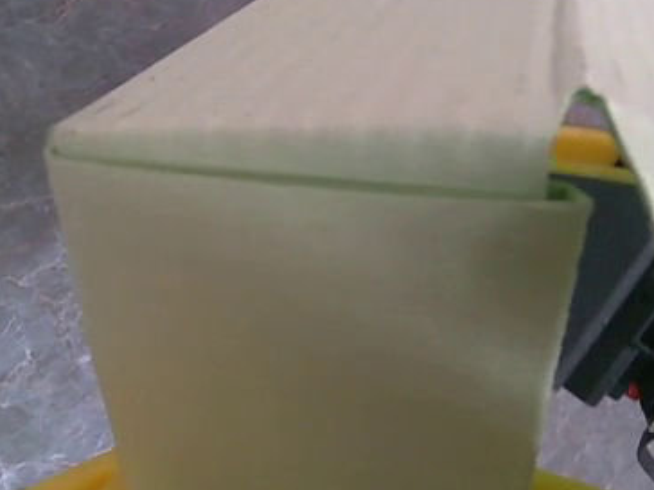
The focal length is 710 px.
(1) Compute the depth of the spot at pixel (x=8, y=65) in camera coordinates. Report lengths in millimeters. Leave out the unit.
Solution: 206
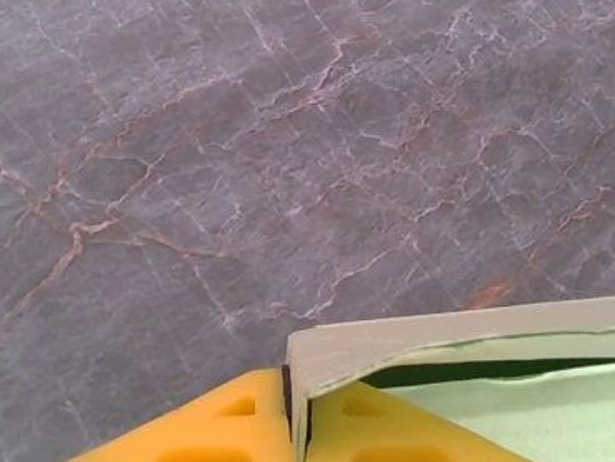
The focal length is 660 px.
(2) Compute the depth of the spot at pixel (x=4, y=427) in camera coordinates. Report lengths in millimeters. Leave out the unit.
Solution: 187
